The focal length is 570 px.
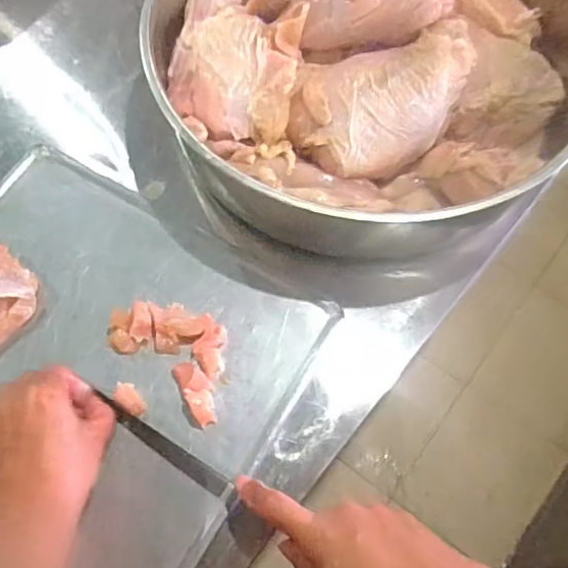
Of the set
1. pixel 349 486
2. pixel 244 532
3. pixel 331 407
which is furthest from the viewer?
pixel 349 486

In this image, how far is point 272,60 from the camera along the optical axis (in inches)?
19.83

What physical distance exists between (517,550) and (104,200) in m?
1.034

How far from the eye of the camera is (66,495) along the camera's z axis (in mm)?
351

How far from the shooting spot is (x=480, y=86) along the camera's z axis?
0.499 meters

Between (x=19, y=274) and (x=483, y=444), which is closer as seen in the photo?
(x=19, y=274)

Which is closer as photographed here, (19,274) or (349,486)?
(19,274)

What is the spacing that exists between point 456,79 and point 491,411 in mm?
909

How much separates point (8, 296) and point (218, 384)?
18.5 centimetres

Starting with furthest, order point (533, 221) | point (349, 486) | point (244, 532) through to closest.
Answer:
point (533, 221)
point (349, 486)
point (244, 532)

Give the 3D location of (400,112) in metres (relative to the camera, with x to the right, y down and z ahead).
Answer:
(0.090, -0.133, 0.462)

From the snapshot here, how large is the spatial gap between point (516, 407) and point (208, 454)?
979 millimetres

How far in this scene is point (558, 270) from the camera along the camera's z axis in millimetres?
1358

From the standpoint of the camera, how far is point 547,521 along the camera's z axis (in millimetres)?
1067

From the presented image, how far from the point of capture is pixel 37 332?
1.515ft

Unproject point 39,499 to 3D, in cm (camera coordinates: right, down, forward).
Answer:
(-15.1, 13.3, 34.1)

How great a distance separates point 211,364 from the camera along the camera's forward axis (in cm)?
44.6

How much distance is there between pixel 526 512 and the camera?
112.5cm

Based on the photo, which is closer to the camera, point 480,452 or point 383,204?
point 383,204

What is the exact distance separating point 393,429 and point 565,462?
0.337 m

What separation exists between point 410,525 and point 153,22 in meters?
0.429

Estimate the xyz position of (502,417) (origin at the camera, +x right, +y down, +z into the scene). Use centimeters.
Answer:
(45.8, 28.4, 121.3)

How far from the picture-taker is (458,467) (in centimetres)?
118.4
